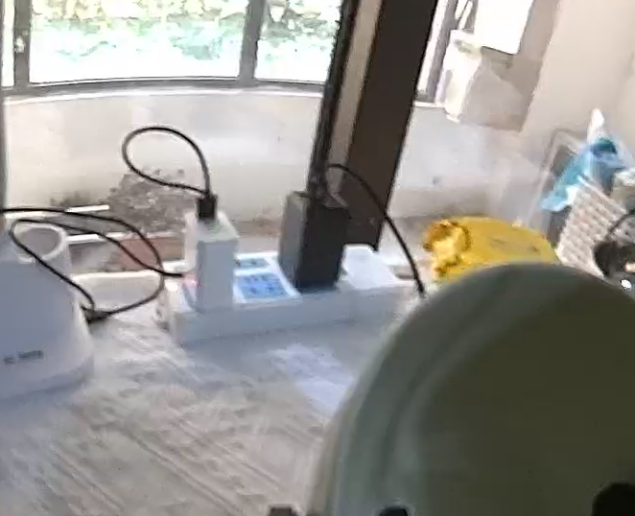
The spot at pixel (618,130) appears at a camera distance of 241.5 centimeters.
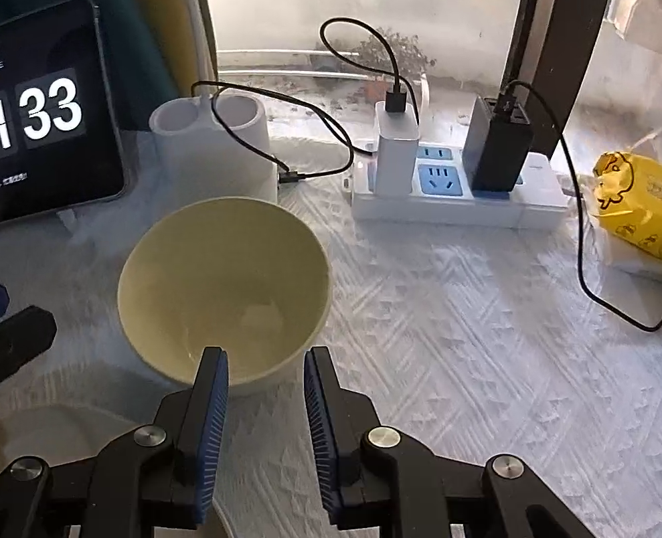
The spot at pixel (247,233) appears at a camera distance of 25.2 centimeters.
